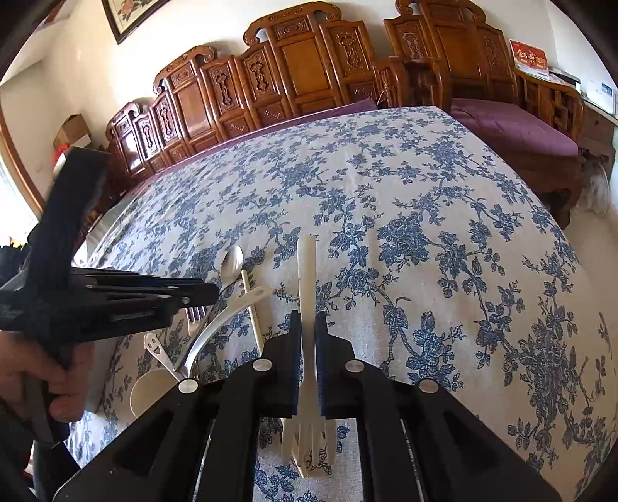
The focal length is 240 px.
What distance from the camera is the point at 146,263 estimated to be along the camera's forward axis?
0.328 metres

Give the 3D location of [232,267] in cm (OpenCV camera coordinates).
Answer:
(-8.2, 0.7, 25.1)

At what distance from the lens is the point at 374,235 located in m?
0.220

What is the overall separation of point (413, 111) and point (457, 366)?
55.1 cm

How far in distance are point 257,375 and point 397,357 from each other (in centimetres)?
10.7

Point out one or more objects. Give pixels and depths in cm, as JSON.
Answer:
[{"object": "white plastic fork", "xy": [307, 278], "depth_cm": 14.3}]

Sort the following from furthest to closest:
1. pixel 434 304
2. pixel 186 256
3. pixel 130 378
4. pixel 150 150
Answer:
1. pixel 150 150
2. pixel 186 256
3. pixel 130 378
4. pixel 434 304

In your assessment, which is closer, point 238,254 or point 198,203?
point 238,254

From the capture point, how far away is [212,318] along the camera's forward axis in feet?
0.695

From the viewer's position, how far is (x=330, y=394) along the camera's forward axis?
68 millimetres

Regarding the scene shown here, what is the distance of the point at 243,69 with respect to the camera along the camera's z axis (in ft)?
3.076

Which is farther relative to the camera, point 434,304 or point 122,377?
point 122,377

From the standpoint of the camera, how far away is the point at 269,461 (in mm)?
115

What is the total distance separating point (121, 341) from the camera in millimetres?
228

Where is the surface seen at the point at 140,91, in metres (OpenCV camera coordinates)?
(-1.175, -1.194, 1.032)

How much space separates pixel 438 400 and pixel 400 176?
0.274 m

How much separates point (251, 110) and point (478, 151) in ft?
3.873

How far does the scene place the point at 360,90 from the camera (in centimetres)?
92.5
